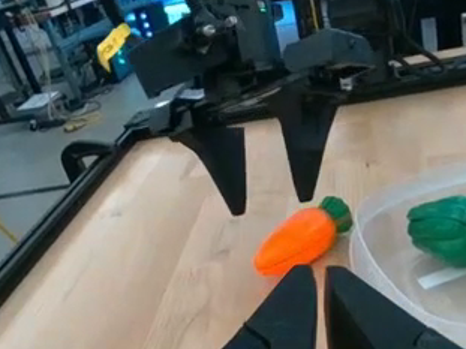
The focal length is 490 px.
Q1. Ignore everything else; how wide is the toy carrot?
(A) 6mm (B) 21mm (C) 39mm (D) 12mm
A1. C

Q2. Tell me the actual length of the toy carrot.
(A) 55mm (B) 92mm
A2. B

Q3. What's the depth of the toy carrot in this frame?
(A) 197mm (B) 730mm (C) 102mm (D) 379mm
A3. D

